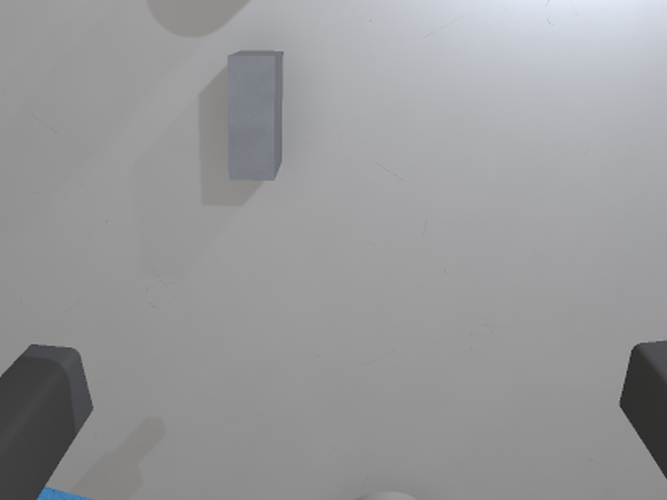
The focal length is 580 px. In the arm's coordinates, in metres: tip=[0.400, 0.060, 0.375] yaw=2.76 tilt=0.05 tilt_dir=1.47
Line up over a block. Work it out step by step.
Block: at (254, 114)
Where the gripper would land: (347, 107)
Gap right in the picture: about -0.060 m
Gap up in the picture: about 0.005 m
Picture right, in the arm's axes = (cos(yaw), sin(yaw)) = (cos(2.76), sin(2.76)) = (-0.928, 0.372)
Picture up, in the arm's axes = (-sin(yaw), cos(yaw)) = (-0.372, -0.928)
Move = gap right * picture right + gap up * picture up = -0.060 * (-0.928, 0.372) + 0.005 * (-0.372, -0.928) = (0.054, -0.027) m
Target = tip + move = (0.400, 0.060) + (0.054, -0.027) = (0.454, 0.033) m
Distance to move = sqrt(0.054^2 + (-0.027)^2) = 0.060 m
Lined up already (within 0.02 m)? 0.060 >= 0.02, so no
